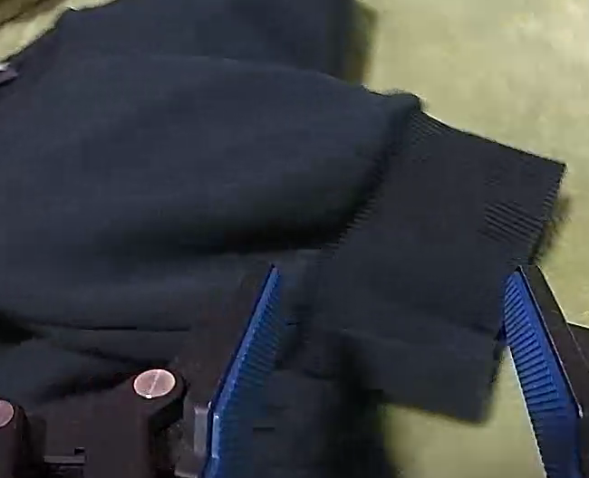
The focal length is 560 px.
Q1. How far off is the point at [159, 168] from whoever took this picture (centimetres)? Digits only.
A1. 19.9

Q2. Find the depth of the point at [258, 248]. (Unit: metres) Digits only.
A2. 0.189

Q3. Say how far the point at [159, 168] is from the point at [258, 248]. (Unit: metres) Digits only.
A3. 0.048

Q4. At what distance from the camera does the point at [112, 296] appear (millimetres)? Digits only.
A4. 187

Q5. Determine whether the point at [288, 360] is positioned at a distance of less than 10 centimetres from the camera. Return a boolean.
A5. false

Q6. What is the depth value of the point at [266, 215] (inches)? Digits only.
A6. 7.2

